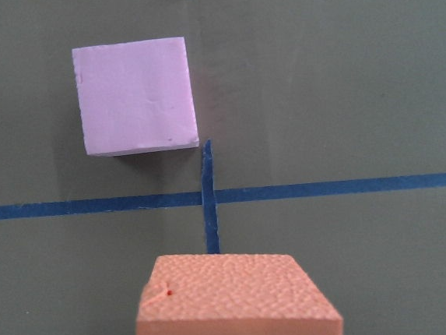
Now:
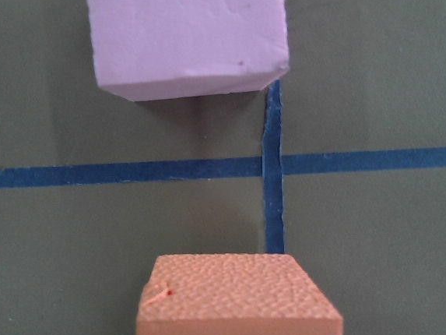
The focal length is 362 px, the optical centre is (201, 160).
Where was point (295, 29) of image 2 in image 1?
[219, 106]
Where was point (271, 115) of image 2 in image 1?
[205, 163]
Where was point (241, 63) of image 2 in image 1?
[170, 139]
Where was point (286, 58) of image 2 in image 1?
[196, 135]
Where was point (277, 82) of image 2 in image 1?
[208, 141]
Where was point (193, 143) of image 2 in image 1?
[153, 184]
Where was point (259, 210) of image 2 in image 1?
[200, 229]
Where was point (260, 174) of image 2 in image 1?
[200, 203]
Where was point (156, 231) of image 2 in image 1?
[128, 246]
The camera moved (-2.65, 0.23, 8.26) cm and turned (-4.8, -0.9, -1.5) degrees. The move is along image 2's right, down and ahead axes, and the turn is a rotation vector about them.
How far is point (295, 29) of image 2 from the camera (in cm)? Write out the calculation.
In image 1: (219, 106)
Lens distortion: small
With the camera's turn undone = (219, 106) rotated by (4.8, 0.9, 1.5) degrees = (227, 75)
Parallax in x = 227 - 295 = -68 px
Pixels from centre = 227 - 201 = 26 px
Depth = (focal length × move right - pixels from centre × move ahead) / parallax = (362 × (-2.65) - 26 × 8.26) / (-68) = (-959.3 - 214.76) / (-68) = -1174.06 / (-68) = 17.3 cm
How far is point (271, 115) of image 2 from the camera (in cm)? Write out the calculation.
In image 1: (205, 163)
Lens distortion: small
With the camera's turn undone = (205, 163) rotated by (4.8, 0.9, 1.5) degrees = (211, 133)
Parallax in x = 211 - 271 = -60 px
Pixels from centre = 211 - 201 = 10 px
Depth = (focal length × move right - pixels from centre × move ahead) / parallax = (362 × (-2.65) - 10 × 8.26) / (-60) = (-959.3 - 82.6) / (-60) = -1041.9 / (-60) = 17.4 cm
